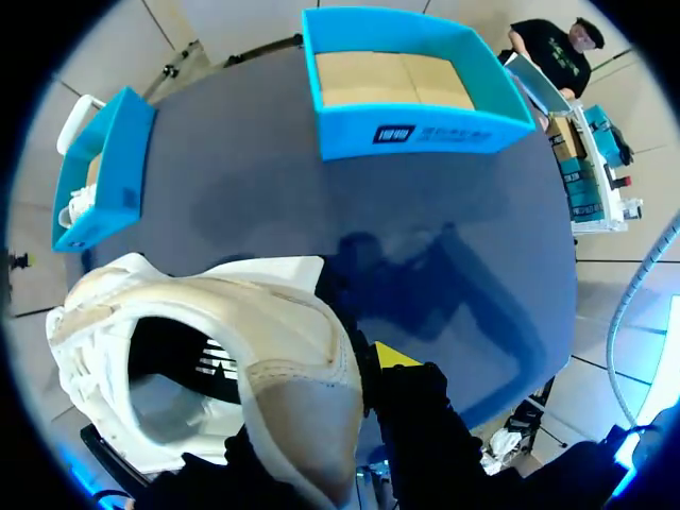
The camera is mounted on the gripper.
Between the point at <185, 275> and the point at <478, 324>, the greater distance from the camera belongs to the point at <478, 324>.
Between the point at <184, 222> and the point at <475, 354>, the greater distance from the camera belongs to the point at <475, 354>.
The distance separating the point at <185, 275> and the point at <475, 354> is roughly 57.7 cm.
Along the camera's viewing axis, the point at <295, 159> is 33.8 cm out.
The camera is separated from the point at <464, 292> by 37.2 cm.
As far as I can tell, the point at <413, 159> is 35.9 cm from the camera.
The distance of the point at <295, 159> from the point at <184, 222> is about 23.5 cm.
